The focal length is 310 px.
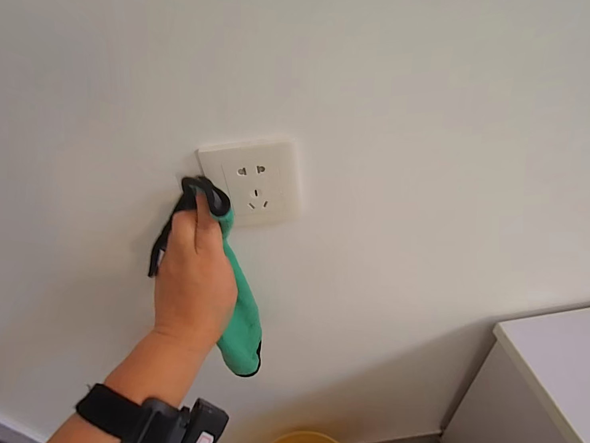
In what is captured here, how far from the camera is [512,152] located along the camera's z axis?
0.558 m

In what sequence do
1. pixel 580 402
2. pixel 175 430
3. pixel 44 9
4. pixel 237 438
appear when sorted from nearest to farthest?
1. pixel 175 430
2. pixel 44 9
3. pixel 580 402
4. pixel 237 438

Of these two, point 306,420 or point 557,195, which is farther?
point 306,420

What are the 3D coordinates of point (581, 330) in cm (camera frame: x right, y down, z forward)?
(59.0, 22.5, 63.3)

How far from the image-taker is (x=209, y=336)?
0.266m

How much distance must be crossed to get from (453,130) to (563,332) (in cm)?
50.1

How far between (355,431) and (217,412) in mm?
715

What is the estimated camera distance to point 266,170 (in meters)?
0.282

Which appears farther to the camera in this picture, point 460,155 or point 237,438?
point 237,438

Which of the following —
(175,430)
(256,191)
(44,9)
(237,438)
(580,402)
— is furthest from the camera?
(237,438)

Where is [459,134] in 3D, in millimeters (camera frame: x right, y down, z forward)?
(321, -171, 599)

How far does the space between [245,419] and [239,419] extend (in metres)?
0.014

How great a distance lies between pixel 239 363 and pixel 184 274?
156 mm

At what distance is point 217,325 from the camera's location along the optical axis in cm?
27.0

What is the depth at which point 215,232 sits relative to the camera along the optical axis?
0.900 ft

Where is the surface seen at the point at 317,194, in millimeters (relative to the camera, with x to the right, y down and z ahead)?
(53, -65, 725)

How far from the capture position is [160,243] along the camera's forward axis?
0.296 metres

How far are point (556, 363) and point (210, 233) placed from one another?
818mm

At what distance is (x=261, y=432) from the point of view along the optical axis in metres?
0.799

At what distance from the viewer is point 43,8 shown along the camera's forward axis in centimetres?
55.5

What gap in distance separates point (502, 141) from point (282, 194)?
488mm

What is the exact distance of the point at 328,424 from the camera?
2.720 feet
